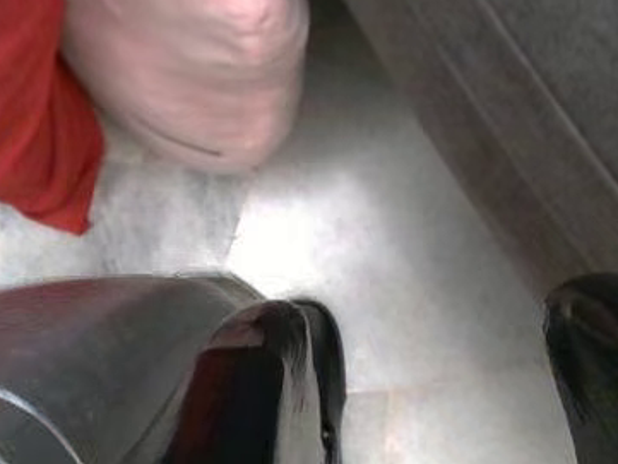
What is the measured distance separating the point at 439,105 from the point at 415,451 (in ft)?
1.257

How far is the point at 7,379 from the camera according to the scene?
0.415 feet

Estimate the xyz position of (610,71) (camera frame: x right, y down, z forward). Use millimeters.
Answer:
(84, -45, 196)

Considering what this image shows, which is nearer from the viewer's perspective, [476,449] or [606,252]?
[606,252]

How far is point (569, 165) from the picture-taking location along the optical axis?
0.728 ft

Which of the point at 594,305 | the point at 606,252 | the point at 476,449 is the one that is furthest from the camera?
the point at 476,449

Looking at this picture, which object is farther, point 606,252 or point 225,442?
point 606,252

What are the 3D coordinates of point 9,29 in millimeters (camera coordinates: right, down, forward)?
(-139, -93, 330)

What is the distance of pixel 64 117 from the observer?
0.498 meters

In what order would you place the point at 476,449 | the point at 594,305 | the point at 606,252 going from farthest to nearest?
the point at 476,449 → the point at 606,252 → the point at 594,305

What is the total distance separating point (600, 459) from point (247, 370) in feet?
0.145

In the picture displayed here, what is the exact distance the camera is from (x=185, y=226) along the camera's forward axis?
604 millimetres

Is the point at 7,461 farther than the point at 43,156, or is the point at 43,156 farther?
the point at 43,156

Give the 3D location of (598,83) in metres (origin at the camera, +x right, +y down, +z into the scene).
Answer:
(0.083, -0.042, 0.200)

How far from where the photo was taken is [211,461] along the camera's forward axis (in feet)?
0.198

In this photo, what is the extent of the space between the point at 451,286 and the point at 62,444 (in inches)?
19.48

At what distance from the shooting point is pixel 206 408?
0.066 metres

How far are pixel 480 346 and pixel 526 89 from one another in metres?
0.391

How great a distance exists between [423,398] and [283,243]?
17.9 centimetres

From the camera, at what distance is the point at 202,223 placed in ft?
1.980

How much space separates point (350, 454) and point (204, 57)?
0.374 meters

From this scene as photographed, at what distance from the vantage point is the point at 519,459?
568mm

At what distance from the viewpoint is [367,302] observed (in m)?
0.590
